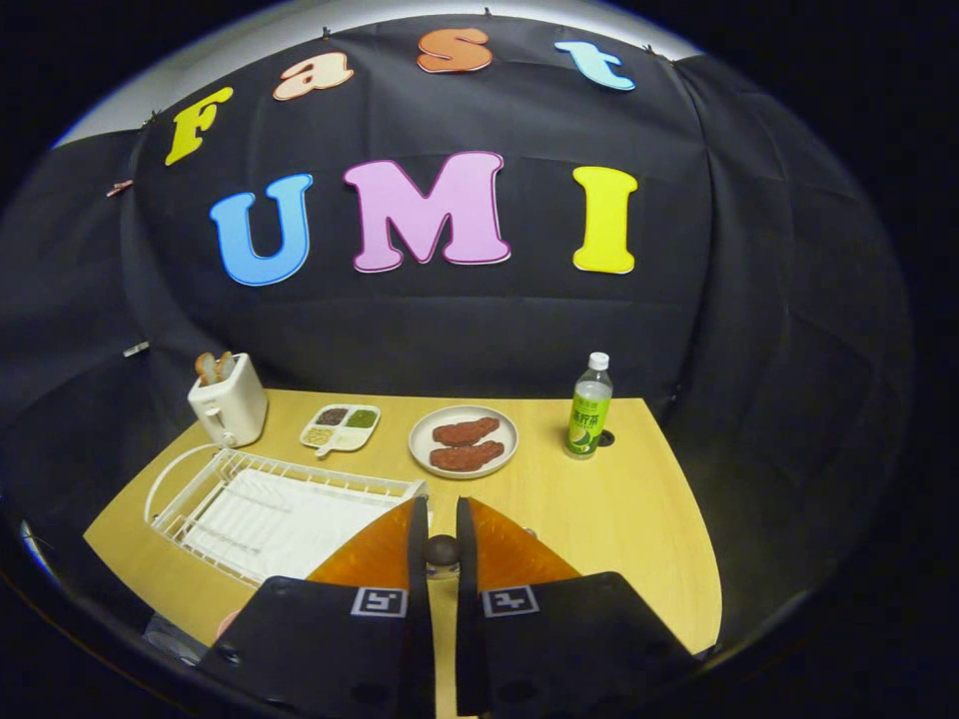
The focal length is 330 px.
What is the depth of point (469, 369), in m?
0.777
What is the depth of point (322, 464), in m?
0.544
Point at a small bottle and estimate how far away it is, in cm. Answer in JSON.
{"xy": [589, 405], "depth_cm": 45.6}
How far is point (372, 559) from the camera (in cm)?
8.8
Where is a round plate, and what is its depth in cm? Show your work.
Location: (423, 444)
Edge pixels: (409, 442), (517, 442)
Apparent size = 517 - 409 = 108 px
Physical size ~ 19.3 cm
Distance from the camera = focal length * physical size / apparent size = 330 * 19.3 / 108 = 59.0 cm
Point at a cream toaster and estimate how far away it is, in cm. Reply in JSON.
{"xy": [228, 405], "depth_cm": 53.4}
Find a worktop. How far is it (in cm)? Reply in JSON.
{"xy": [597, 509], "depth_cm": 40.0}
